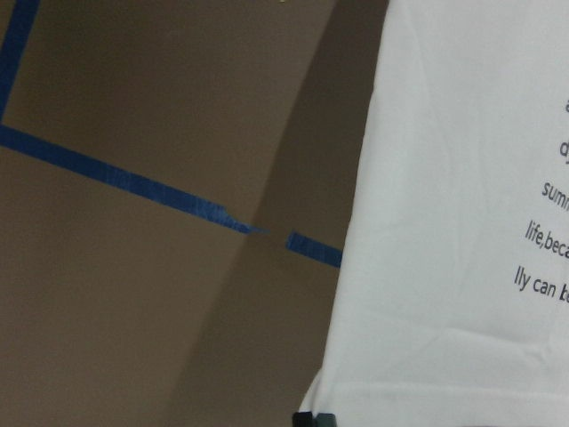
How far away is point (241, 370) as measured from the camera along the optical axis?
0.764 feet

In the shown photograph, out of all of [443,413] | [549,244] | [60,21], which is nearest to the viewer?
[60,21]

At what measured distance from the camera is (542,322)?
246mm

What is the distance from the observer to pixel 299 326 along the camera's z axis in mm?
233

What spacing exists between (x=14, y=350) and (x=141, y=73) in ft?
0.515

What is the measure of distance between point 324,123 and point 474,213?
0.094 meters

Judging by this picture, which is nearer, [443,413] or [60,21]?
[60,21]

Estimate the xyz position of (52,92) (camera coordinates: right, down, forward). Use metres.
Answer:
(-0.113, -0.060, 0.201)

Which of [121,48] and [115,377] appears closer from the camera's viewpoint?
[121,48]

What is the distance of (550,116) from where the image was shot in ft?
0.773

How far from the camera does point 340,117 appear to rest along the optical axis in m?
0.220

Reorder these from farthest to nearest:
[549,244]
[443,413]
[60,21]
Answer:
[549,244], [443,413], [60,21]

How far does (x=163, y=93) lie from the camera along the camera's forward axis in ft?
0.682

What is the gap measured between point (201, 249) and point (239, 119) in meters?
0.071

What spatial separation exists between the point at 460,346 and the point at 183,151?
18.1 cm

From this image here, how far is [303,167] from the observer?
22.2cm

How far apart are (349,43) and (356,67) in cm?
1.3

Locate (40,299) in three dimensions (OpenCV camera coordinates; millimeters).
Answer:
(-126, 43, 212)

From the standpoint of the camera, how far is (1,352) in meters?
0.212

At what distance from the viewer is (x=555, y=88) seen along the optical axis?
0.235 meters

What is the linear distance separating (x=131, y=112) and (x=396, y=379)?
188 millimetres

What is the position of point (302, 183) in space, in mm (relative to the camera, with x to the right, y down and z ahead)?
(10, -17, 223)

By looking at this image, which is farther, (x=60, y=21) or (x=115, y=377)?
(x=115, y=377)
